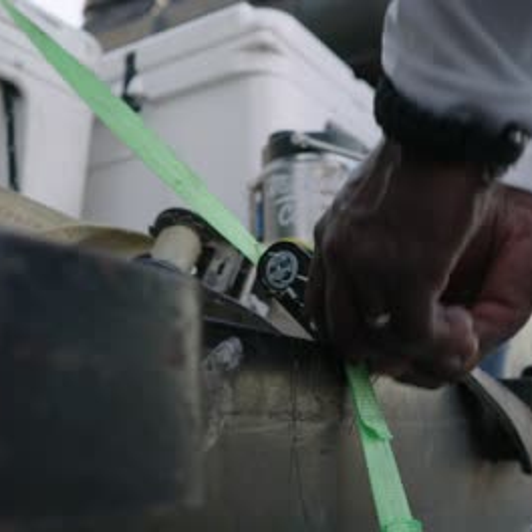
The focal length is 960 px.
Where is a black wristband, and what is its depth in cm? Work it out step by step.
Position in the image: (448, 134)
Opposite edges: (375, 109), (520, 156)
Size in pixels = √((520 − 375)² + (156 − 109)²) = 152 px
Actual size ≈ 7.5 cm
Depth = focal length × actual size ÷ size in pixels = 960 × 7.5 ÷ 152 = 47.4 cm
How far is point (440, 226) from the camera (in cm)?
47.8
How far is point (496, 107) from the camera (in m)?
0.481
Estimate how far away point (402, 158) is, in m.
0.485
